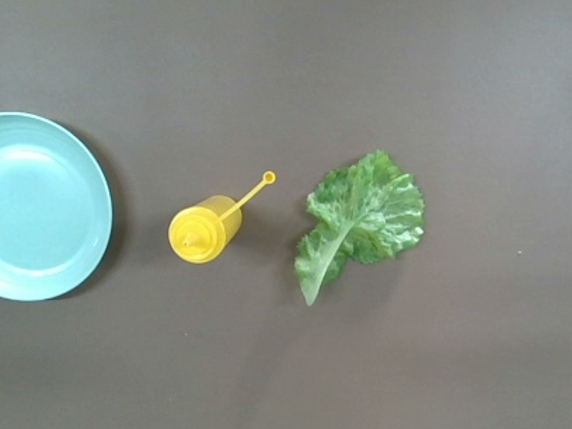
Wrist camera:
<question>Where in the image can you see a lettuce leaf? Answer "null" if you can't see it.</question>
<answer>column 361, row 220</answer>
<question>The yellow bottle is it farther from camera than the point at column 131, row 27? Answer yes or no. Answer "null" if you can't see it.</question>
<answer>no</answer>
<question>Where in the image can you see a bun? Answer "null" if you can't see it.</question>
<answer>null</answer>
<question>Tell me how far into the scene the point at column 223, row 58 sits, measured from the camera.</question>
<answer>about 57.5 centimeters</answer>
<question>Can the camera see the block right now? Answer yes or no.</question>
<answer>no</answer>
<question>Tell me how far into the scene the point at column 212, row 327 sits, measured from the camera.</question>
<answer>about 60.6 centimeters</answer>
